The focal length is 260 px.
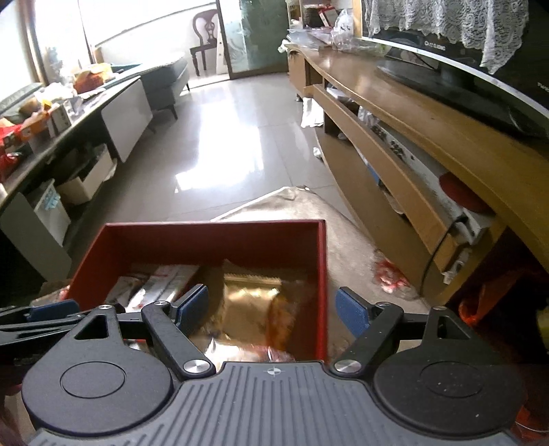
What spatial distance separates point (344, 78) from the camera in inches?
18.96

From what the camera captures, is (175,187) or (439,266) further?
(175,187)

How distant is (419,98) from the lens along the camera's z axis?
383mm

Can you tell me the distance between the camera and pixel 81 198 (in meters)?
0.703

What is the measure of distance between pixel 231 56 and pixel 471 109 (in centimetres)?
245.4

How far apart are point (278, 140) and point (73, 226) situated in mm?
908

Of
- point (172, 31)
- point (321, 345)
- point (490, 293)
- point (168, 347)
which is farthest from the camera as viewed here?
point (172, 31)

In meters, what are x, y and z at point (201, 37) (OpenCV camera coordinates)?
(-0.981, -2.599, 2.592)

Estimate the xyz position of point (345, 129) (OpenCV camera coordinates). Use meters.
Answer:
(0.165, -0.237, 0.547)

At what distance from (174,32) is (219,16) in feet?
4.301

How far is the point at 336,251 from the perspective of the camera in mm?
298

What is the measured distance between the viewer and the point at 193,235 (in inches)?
10.70

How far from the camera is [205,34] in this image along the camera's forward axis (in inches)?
101.45

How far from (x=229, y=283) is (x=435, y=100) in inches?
19.48

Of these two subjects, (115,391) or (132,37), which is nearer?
(115,391)

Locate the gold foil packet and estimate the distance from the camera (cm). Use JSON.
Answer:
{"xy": [250, 302], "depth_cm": 20.9}

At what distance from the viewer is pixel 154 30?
92.05 inches

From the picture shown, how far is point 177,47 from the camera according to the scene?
8.512ft
